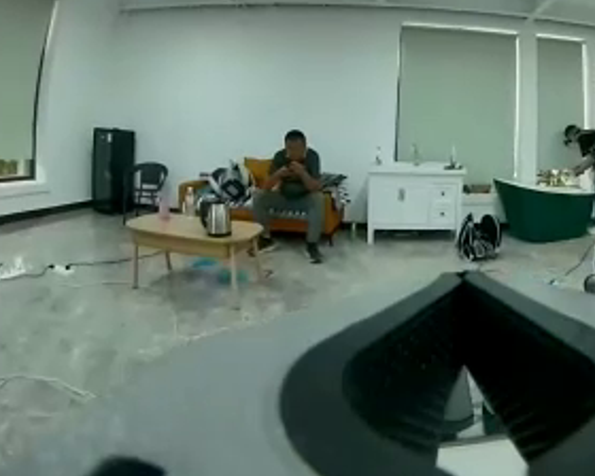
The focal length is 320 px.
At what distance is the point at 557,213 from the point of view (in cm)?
262.3

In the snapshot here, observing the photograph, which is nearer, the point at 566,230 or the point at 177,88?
the point at 566,230

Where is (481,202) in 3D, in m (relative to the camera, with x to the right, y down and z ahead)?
(2.004, -0.300, 3.237)

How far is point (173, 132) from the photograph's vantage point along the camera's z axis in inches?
173.45

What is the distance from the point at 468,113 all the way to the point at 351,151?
1534mm

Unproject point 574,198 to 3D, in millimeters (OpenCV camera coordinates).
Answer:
(2812, -214, 2540)

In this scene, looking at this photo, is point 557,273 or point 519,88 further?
point 519,88

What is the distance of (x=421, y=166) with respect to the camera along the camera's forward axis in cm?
329.7

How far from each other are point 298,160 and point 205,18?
8.670ft

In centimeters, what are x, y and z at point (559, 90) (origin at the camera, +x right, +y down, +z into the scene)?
(316.8, -170.6, 276.4)

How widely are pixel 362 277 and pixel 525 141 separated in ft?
8.577

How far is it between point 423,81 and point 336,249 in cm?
222.3

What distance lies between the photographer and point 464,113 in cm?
329.8

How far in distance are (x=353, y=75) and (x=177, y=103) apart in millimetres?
2382

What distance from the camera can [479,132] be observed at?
3306 mm

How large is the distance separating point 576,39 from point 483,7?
4.838 feet

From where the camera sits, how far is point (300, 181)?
3.163 m

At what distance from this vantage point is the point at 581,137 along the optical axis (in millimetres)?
2518

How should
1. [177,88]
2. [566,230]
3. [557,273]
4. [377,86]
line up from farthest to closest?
[177,88], [377,86], [566,230], [557,273]

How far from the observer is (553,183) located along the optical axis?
303.8cm

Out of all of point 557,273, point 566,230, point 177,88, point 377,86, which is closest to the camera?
point 557,273

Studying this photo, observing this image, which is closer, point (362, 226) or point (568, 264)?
point (568, 264)

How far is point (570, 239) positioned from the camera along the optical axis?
2717 millimetres
